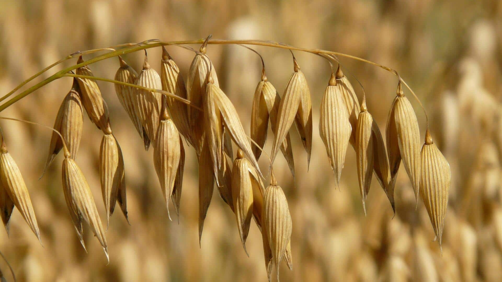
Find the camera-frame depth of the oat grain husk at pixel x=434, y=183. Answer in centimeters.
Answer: 11.5 cm.
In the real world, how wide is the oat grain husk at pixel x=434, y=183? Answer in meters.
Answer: 0.006 m.
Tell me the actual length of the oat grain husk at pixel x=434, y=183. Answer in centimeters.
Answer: 2.4 cm.
